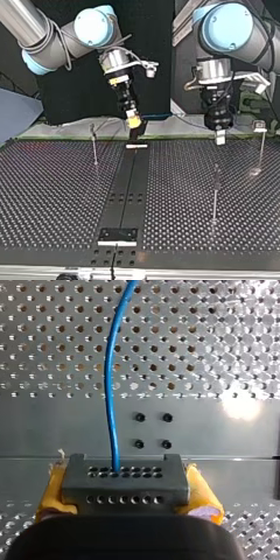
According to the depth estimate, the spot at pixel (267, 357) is 39.3 centimeters from the camera.
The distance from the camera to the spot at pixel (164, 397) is 38.9 centimeters.
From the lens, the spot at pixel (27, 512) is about 39.4 centimeters away.
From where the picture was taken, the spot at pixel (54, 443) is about 38.7 centimeters away.
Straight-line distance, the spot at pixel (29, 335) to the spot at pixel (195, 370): 18.2 centimeters.
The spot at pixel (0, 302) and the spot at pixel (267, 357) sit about 29.1 centimeters from each other.
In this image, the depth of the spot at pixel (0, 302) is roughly 36.5 centimeters.
